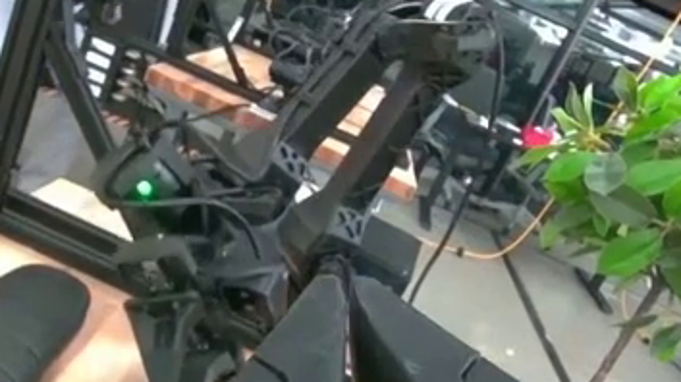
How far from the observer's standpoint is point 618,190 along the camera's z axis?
1.435 feet

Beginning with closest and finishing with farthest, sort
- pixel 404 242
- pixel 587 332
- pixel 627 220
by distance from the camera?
pixel 627 220, pixel 404 242, pixel 587 332

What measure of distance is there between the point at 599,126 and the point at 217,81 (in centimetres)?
145.4

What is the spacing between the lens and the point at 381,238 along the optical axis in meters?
2.310

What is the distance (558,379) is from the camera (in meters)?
3.169

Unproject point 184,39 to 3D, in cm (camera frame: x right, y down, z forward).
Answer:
(-51.5, -49.8, 204.2)

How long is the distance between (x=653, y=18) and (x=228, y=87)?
369.0 cm

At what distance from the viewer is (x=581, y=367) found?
3.416 m

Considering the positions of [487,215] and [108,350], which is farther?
[487,215]

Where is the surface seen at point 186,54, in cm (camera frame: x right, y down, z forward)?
(-48.2, -42.4, 193.5)

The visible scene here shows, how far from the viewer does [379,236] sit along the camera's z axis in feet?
7.613

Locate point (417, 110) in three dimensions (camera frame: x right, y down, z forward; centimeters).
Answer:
(7.0, -7.4, 58.5)

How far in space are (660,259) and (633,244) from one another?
0.066 ft

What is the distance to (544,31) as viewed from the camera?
4464 millimetres

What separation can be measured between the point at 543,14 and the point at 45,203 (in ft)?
14.023

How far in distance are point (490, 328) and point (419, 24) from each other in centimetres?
305.0

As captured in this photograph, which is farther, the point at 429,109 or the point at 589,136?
the point at 429,109

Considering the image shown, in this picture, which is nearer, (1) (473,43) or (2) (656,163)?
(2) (656,163)

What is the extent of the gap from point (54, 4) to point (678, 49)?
15.572 ft

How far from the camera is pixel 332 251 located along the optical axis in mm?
606

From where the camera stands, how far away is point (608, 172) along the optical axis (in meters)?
0.445

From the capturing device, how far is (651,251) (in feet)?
1.436

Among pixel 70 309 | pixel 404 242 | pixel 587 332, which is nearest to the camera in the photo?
pixel 70 309
